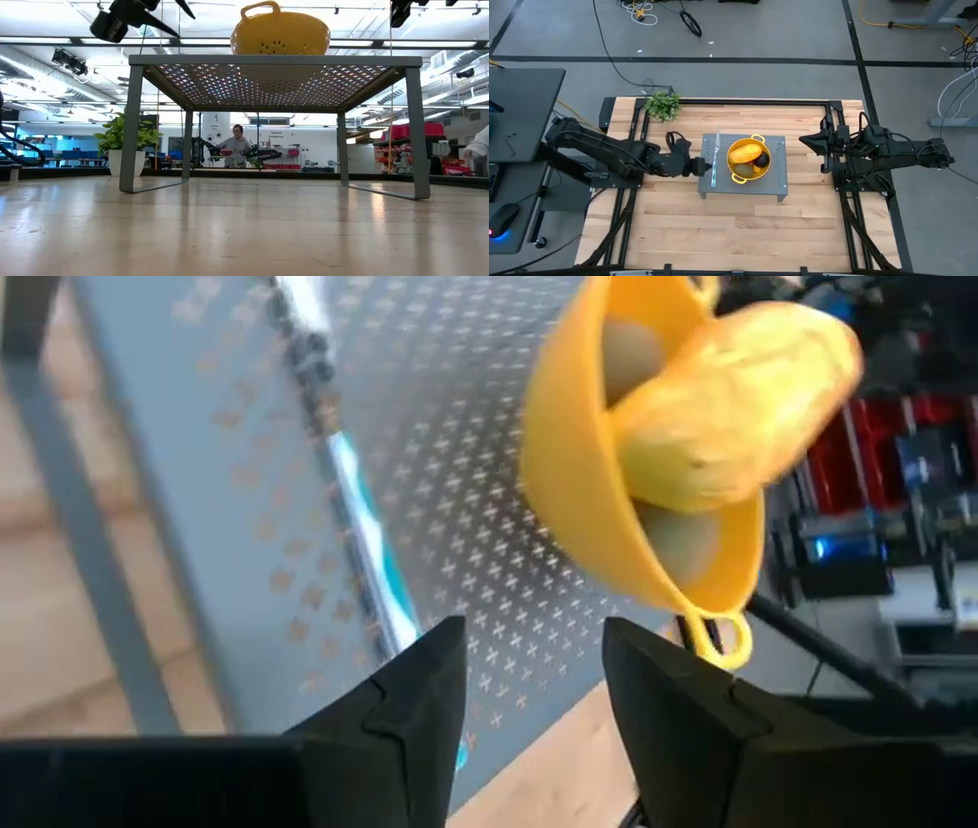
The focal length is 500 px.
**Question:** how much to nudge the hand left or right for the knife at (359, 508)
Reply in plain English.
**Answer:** About 5.5 centimeters left.

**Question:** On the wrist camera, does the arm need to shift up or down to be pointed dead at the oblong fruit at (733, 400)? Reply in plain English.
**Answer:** Move up in the image.

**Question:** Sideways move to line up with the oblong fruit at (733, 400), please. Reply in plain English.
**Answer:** 6.1 centimeters right.

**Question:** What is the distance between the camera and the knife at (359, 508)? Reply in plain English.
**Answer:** It's 16.5 centimeters away.

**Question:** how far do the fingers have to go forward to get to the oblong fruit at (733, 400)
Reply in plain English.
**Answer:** Roughly 5.6 centimeters.

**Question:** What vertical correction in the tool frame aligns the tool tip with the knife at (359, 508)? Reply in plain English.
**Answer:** 1.4 centimeters up in the wrist view.

